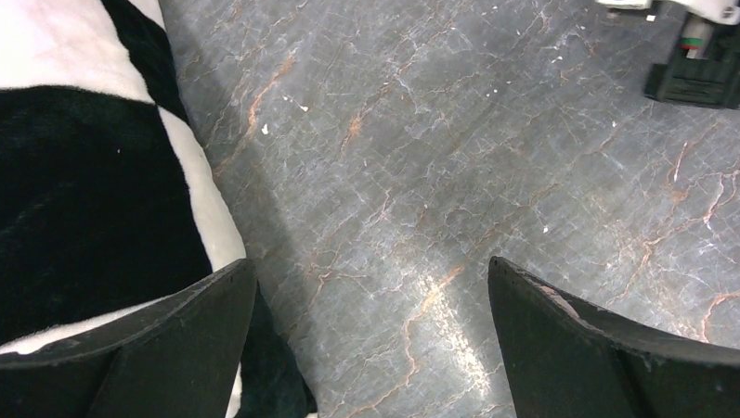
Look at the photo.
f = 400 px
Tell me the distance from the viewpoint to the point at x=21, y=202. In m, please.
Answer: 0.218
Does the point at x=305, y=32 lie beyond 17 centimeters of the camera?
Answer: yes
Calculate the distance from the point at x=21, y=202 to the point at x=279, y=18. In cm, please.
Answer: 29.3
